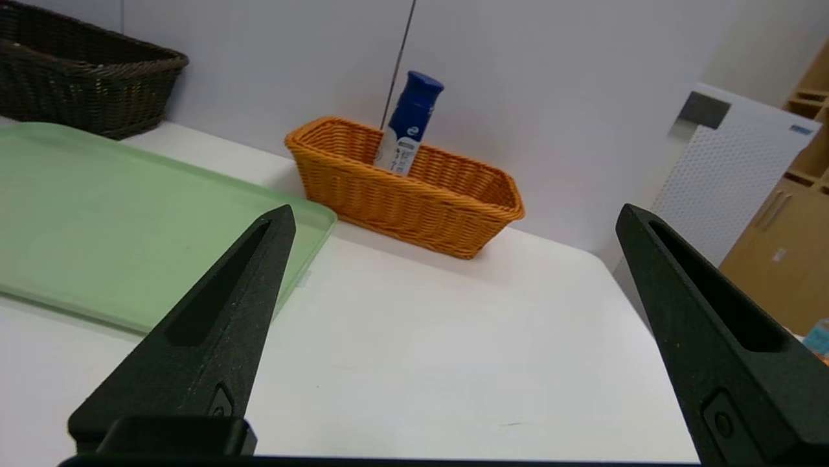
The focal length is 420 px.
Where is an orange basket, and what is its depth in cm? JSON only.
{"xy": [414, 200], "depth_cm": 48.9}
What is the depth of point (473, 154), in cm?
66.0
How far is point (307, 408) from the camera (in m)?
0.27
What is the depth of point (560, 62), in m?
0.59
